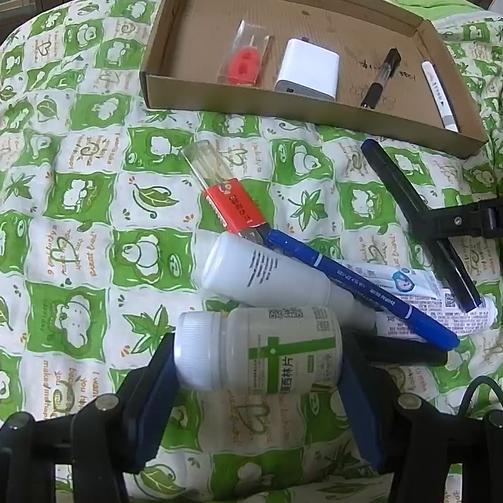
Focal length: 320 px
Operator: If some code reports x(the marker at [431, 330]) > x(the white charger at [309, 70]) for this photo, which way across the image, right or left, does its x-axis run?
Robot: right
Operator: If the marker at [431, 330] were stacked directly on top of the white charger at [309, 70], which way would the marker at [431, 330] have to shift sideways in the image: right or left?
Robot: left
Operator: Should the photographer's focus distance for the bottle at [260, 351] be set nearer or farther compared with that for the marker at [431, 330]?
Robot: nearer
